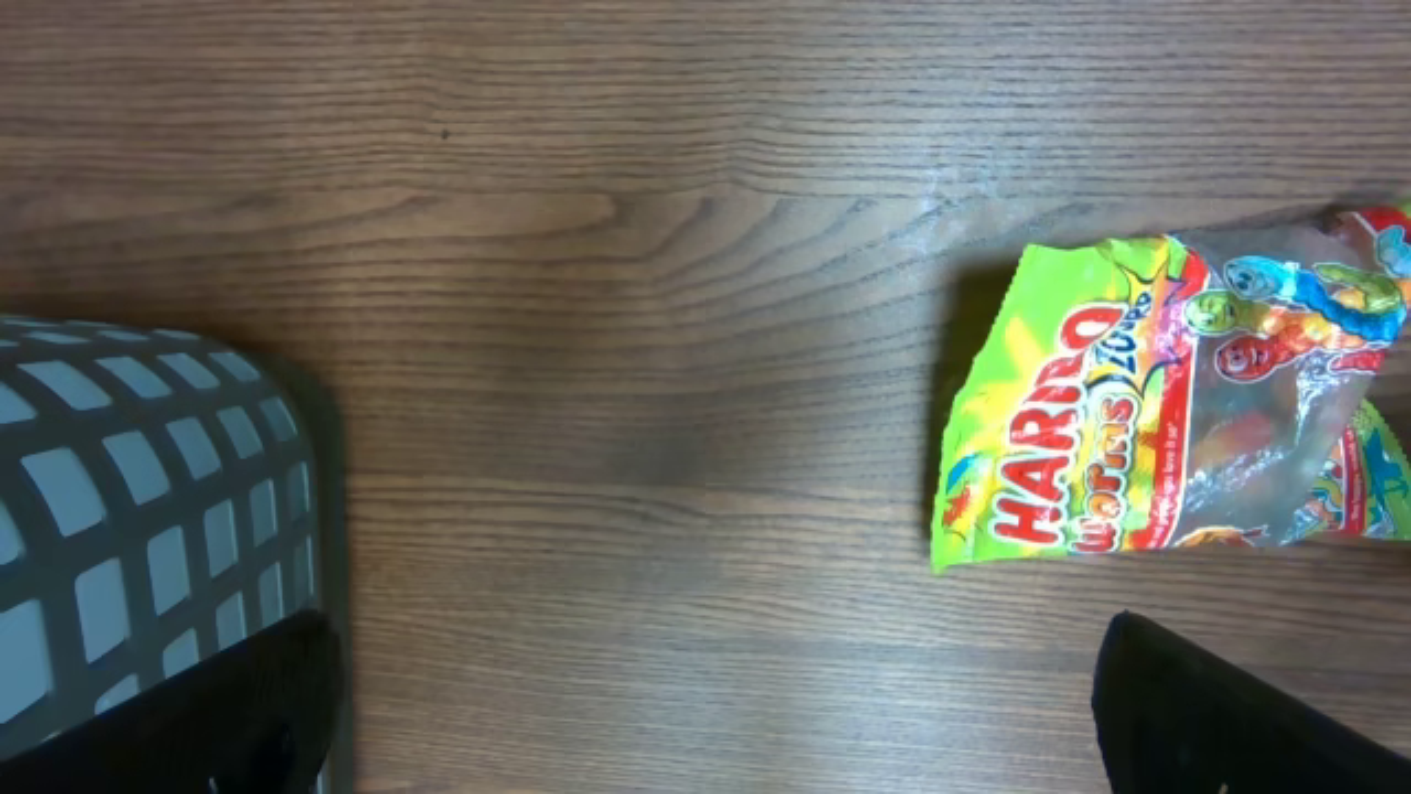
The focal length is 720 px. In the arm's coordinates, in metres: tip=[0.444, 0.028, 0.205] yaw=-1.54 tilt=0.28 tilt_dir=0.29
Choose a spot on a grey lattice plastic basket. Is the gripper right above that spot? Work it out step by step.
Grey lattice plastic basket: pixel (159, 462)
Spot straight below the gripper: (743, 389)
Offset right in the image ≈ -0.164 m
Offset up in the image ≈ -0.005 m
Image right, in the arm's axes = (cos(yaw), sin(yaw)) = (cos(-1.54), sin(-1.54)) = (0.031, -1.000)
Image up, in the arm's axes = (-sin(yaw), cos(yaw)) = (1.000, 0.031)
Move = offset right · image right + offset up · image up = -0.164 · (0.031, -1.000) + (-0.005) · (1.000, 0.031) = (-0.010, 0.164) m
New position = tip + move = (0.444, 0.028) + (-0.010, 0.164) = (0.434, 0.192) m
Distance to move = √((-0.010)² + 0.164²) = 0.164 m
Lined up (within 0.02 m)? 0.164 ≥ 0.02, so no
